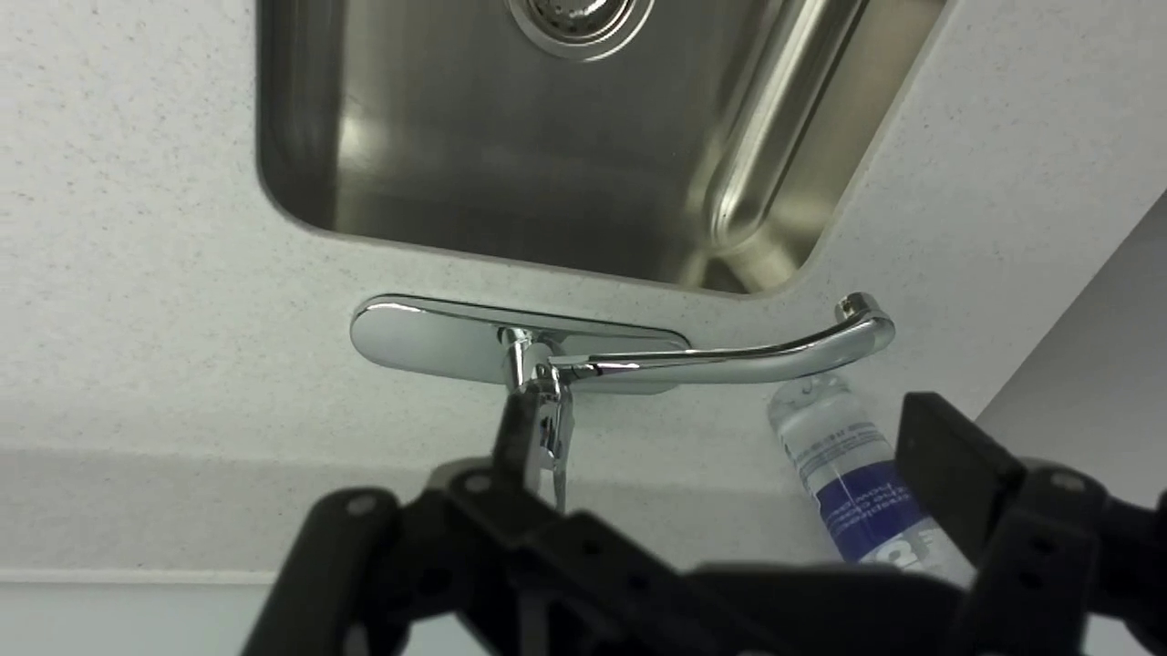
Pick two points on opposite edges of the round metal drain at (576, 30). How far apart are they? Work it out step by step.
True size ≈ 9.4 cm
Edge pixels: (521, 30), (638, 30)
Size in the image = 638 - 521 = 117 px
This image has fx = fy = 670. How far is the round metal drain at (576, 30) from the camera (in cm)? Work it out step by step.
Distance = focal length * true size / size in the image = 670 * 9.4 / 117 = 53.8 cm
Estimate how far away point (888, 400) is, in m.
0.60
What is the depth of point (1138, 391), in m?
0.69
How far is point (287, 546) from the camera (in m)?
0.47
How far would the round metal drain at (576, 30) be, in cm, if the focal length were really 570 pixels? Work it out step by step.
Distance = focal length * true size / size in the image = 570 * 9.4 / 117 = 45.8 cm
